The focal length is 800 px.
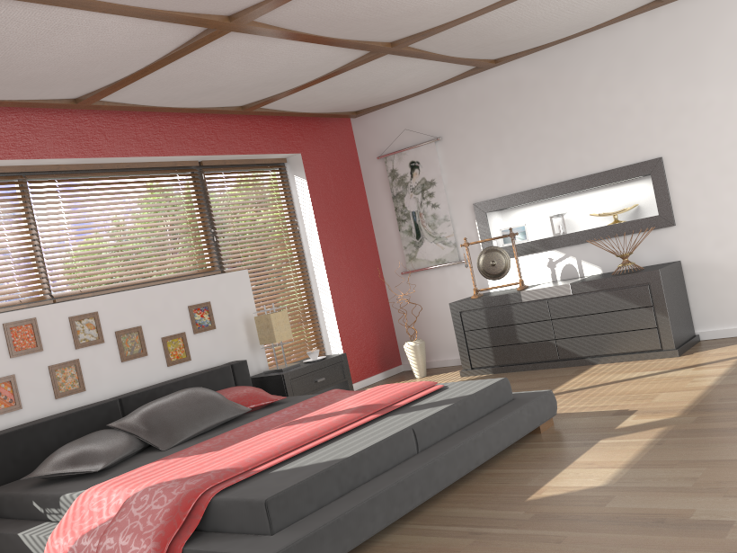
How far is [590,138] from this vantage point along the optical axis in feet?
20.2

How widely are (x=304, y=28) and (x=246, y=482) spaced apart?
2.50m

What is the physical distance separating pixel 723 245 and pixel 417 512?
3.55 meters

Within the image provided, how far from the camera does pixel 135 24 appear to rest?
12.3 ft

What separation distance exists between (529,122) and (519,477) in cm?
371

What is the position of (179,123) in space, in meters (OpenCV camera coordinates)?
(-1.39, -1.12, 5.85)

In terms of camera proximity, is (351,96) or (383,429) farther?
(351,96)

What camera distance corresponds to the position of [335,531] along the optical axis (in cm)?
277

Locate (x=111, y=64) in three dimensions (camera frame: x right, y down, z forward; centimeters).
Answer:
(-134, -111, 417)

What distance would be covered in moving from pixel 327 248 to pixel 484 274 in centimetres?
140

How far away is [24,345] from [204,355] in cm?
131

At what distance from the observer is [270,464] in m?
3.20

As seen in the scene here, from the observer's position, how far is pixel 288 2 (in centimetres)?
392

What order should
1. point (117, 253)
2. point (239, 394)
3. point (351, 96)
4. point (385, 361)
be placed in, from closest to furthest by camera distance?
point (239, 394), point (117, 253), point (351, 96), point (385, 361)

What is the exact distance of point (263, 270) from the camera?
21.4 ft

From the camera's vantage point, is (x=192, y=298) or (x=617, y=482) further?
(x=192, y=298)

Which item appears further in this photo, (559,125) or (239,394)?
(559,125)

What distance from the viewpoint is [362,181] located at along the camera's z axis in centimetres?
748

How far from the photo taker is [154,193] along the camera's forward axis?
231 inches

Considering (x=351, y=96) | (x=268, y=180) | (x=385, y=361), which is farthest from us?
(x=385, y=361)

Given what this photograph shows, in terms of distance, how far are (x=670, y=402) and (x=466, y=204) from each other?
3053 millimetres

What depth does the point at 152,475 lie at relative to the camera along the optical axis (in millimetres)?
3443

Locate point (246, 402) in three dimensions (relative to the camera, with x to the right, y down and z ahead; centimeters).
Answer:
(-74, 76, 482)
